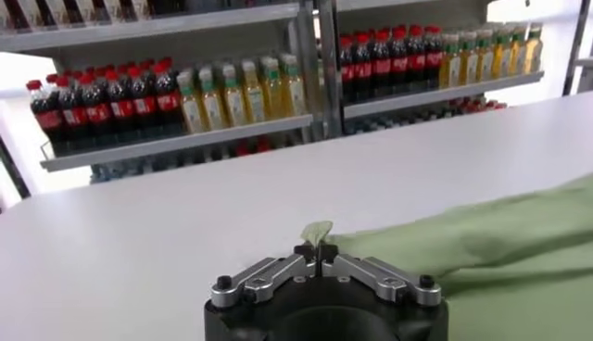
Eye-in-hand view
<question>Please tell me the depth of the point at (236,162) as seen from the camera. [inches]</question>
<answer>~21.0 inches</answer>
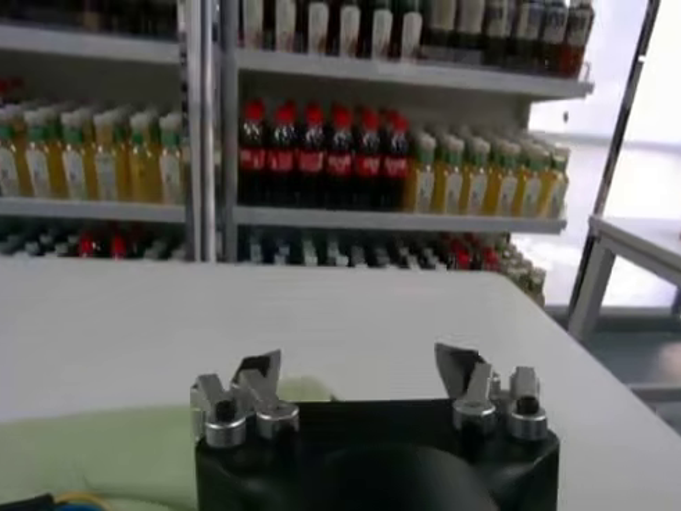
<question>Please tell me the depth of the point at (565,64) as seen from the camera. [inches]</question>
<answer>~45.6 inches</answer>
